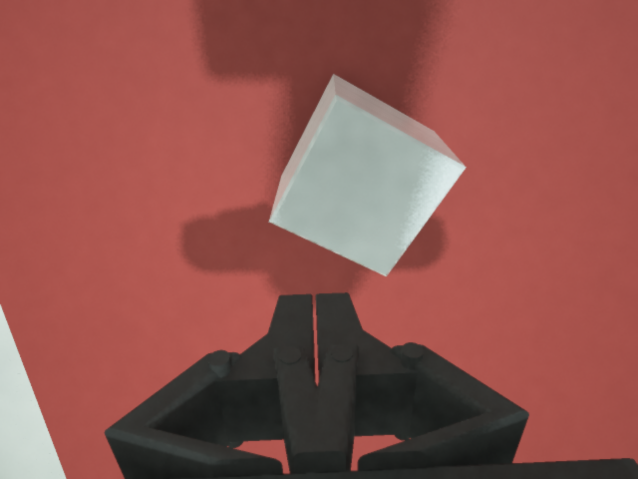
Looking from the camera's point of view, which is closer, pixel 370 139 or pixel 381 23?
pixel 370 139

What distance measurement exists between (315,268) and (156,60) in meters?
0.108

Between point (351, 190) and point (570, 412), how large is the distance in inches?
8.27

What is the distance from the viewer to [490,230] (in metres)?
0.186

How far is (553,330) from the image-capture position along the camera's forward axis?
21.3 cm

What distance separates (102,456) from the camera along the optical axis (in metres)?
0.269

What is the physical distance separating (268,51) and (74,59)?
0.072m

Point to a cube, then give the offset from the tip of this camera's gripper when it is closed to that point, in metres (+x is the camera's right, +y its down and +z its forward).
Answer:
(363, 178), offset (0.015, -0.042, 0.011)

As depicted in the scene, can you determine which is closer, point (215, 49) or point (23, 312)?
point (215, 49)

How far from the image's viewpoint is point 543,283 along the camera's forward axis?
19.9 cm

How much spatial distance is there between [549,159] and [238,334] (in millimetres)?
166

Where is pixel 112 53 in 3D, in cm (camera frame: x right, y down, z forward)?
(-7.6, -6.8, 15.4)

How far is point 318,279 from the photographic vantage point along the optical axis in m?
0.201

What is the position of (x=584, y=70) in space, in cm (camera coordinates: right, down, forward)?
(9.8, -6.2, 15.4)

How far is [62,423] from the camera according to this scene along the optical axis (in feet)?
0.834

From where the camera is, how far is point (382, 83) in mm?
157

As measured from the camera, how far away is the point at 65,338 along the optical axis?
22.1 cm

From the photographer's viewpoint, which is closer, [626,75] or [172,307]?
[626,75]
